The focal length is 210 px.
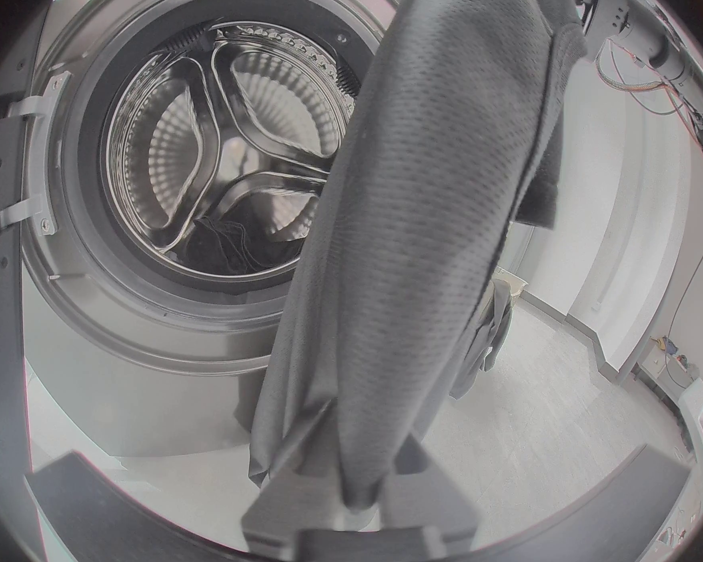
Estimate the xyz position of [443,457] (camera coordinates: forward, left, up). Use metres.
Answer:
(0.359, -0.210, -0.402)

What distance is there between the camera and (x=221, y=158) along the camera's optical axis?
314mm

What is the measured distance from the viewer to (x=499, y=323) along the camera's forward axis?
1.471 feet

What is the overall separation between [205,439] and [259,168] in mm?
491

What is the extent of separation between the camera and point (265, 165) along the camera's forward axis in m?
0.366

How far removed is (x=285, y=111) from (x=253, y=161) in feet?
0.403

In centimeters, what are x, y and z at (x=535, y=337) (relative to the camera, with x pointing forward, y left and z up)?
(106.1, -120.8, -36.1)

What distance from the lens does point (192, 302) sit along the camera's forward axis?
0.548ft

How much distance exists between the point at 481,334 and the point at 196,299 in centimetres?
57.6

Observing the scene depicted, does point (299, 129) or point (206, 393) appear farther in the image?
point (299, 129)

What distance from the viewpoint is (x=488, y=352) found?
482 millimetres

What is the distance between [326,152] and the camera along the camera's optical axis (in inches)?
17.31

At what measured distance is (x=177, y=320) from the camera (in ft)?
0.515

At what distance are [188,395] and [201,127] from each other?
0.431 meters

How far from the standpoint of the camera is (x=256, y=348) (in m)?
0.218

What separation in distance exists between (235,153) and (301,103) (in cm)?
17.5

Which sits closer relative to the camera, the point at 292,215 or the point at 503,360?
the point at 292,215

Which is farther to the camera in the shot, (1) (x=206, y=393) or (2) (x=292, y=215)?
(2) (x=292, y=215)

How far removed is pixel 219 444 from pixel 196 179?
47.6cm

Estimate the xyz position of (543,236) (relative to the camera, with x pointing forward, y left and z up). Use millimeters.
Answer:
(1462, -1758, 426)

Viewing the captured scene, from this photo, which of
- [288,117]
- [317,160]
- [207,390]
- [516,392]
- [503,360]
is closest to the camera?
[207,390]

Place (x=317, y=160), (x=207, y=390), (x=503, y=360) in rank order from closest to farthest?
(x=207, y=390) → (x=317, y=160) → (x=503, y=360)

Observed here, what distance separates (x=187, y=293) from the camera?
0.177 metres
